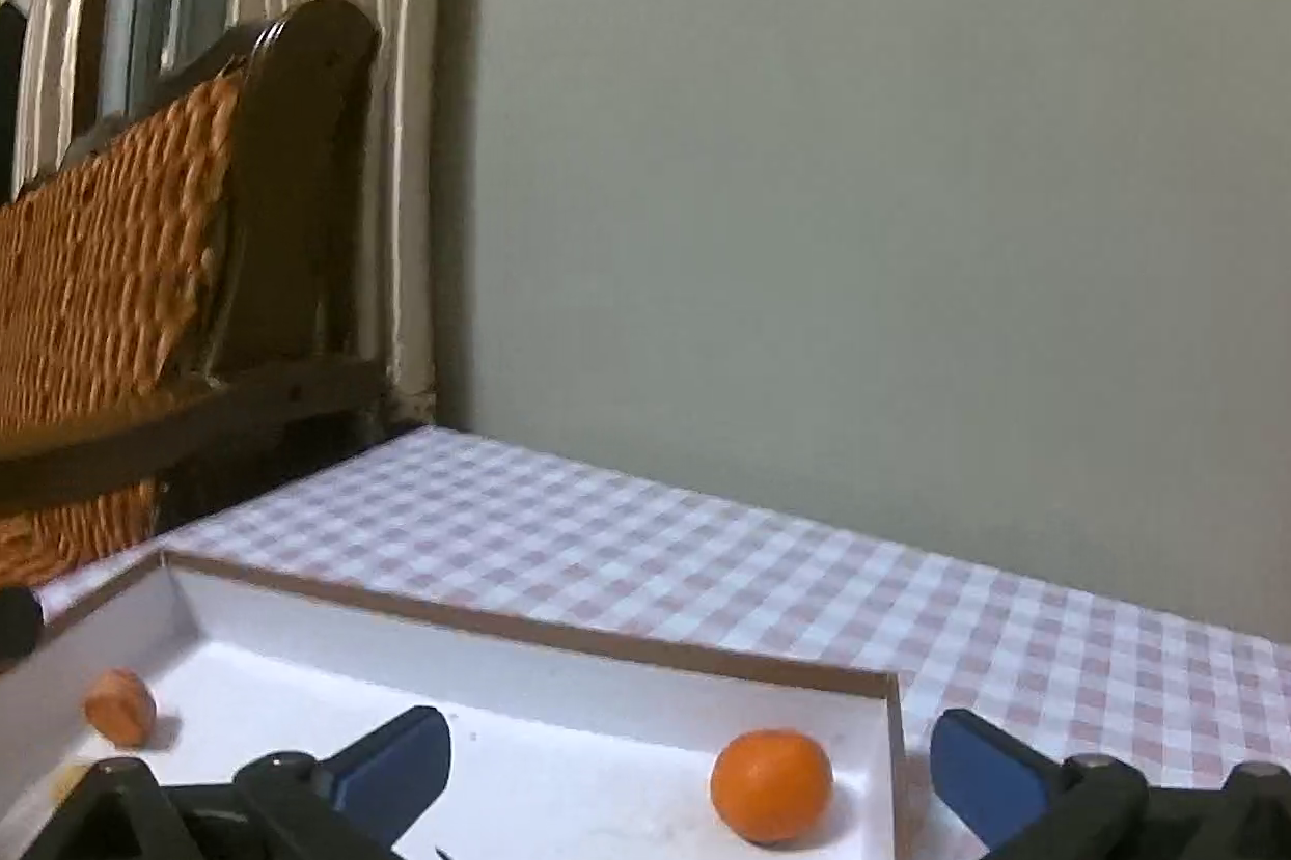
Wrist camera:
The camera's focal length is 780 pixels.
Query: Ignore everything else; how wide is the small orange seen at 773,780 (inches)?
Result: 1.5
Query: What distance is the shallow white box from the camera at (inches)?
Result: 11.0
